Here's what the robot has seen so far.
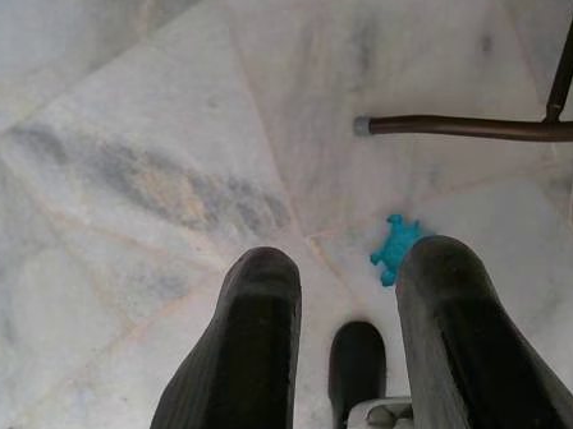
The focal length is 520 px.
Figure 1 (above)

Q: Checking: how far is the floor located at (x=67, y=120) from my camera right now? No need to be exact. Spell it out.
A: twenty-eight inches
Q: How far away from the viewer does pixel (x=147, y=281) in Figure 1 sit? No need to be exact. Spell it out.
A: twenty-six inches
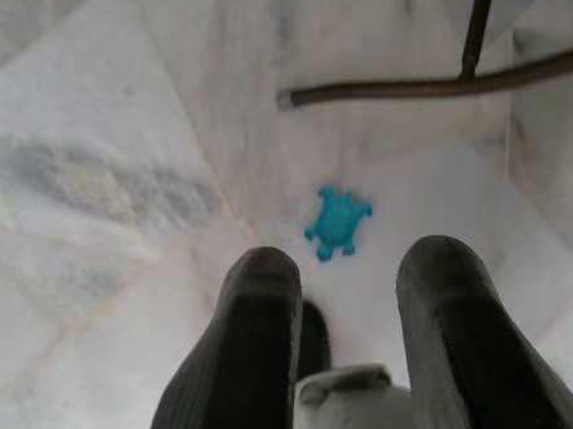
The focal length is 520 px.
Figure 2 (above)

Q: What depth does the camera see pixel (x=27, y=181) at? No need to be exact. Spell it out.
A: twenty-six inches
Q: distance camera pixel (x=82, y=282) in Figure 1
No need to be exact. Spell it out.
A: twenty-six inches
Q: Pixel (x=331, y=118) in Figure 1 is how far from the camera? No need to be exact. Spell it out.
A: twenty-seven inches
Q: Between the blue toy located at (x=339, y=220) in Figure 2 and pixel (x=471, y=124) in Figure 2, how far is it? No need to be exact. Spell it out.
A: eight inches
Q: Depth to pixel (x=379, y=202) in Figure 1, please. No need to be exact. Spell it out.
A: twenty-six inches
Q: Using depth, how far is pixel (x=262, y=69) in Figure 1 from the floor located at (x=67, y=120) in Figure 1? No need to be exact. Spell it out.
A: ten inches
